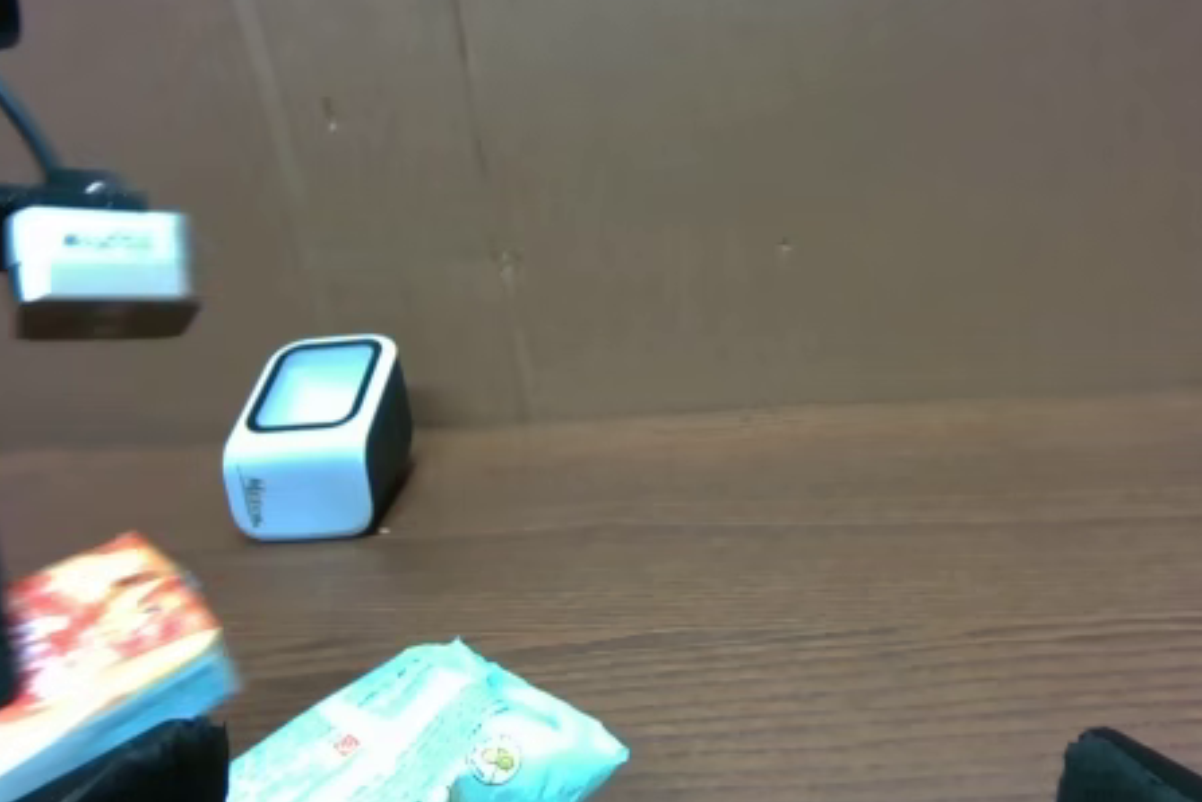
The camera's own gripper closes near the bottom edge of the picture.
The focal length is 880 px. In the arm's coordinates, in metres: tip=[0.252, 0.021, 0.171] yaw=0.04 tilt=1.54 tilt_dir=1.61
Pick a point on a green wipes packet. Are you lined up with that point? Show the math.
Green wipes packet: at (423, 773)
Going straight down, the gripper lands: below the image
Offset right in the image ≈ -0.058 m
Offset up in the image ≈ 0.072 m
Image right, in the arm's axes = (cos(yaw), sin(yaw)) = (cos(0.04), sin(0.04)) = (0.999, 0.040)
Image up, in the arm's axes = (-sin(yaw), cos(yaw)) = (-0.040, 0.999)
Move = offset right * image right + offset up * image up = -0.058 * (0.999, 0.040) + 0.072 * (-0.040, 0.999) = (-0.061, 0.070) m
Goal = tip + move = (0.252, 0.021) + (-0.061, 0.070) = (0.191, 0.091) m
Distance to move = sqrt((-0.061)^2 + 0.070^2) = 0.093 m
Lined up (within 0.02 m)? 0.093 >= 0.02, so no
